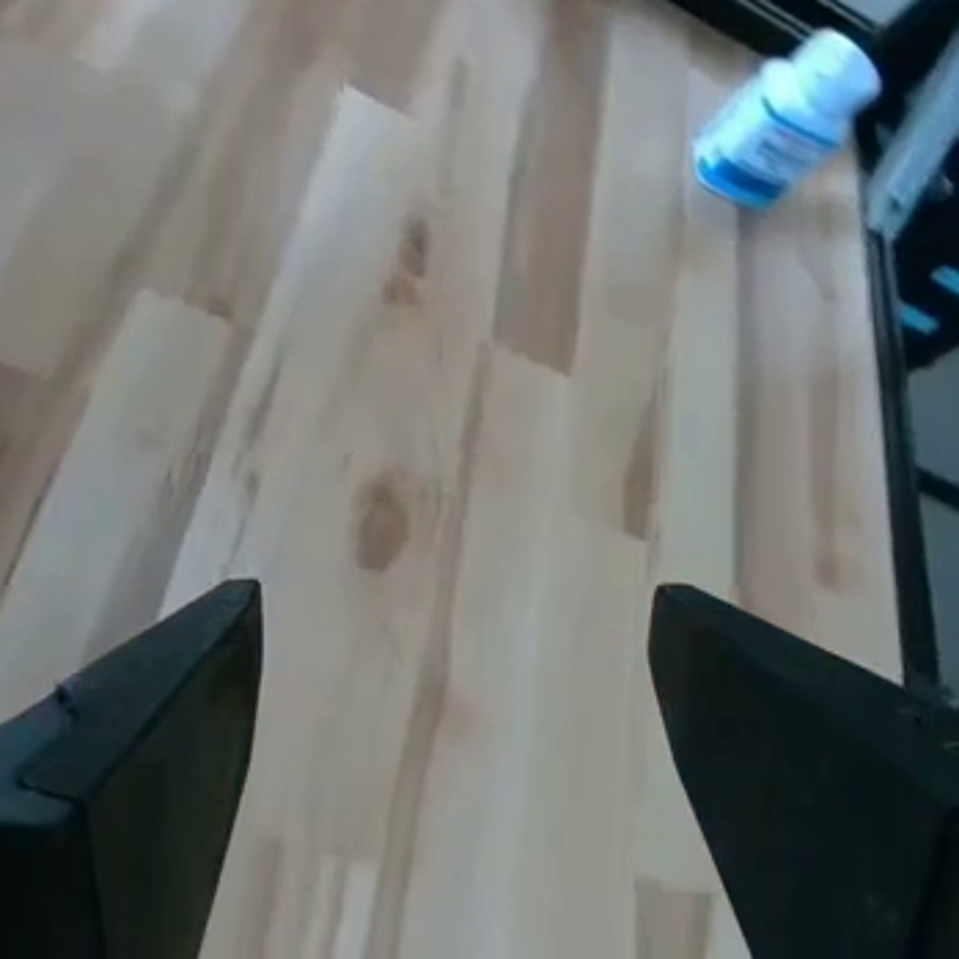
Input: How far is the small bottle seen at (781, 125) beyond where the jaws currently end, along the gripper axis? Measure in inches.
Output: About 14.7 in.
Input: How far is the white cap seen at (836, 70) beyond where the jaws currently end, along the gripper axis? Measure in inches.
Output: About 14.3 in.
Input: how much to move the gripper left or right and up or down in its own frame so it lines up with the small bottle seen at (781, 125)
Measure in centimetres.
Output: Right: 18.0 cm; up: 6.8 cm.
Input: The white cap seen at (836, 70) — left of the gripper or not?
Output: No.
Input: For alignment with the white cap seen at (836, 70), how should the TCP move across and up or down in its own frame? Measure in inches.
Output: Right: 7.8 in; up: 3.6 in.
